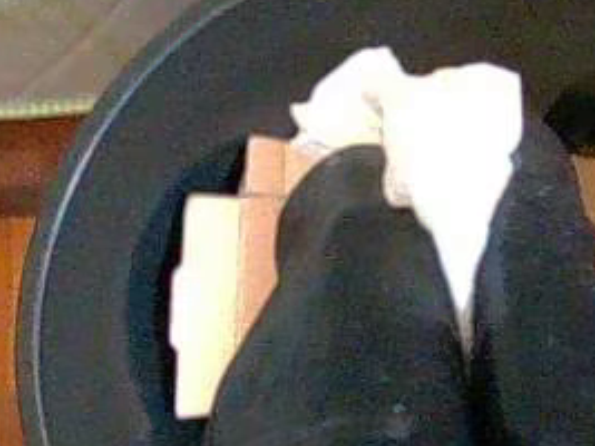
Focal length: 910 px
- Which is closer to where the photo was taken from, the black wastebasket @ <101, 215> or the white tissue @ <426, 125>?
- The white tissue
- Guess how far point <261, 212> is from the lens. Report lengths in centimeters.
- 41.4 centimeters
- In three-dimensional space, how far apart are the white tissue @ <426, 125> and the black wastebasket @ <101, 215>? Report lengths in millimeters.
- 289 millimeters
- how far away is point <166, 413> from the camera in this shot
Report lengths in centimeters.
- 39.7 centimeters
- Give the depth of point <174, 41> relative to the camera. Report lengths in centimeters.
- 31.6 centimeters
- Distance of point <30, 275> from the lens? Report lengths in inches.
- 12.8 inches
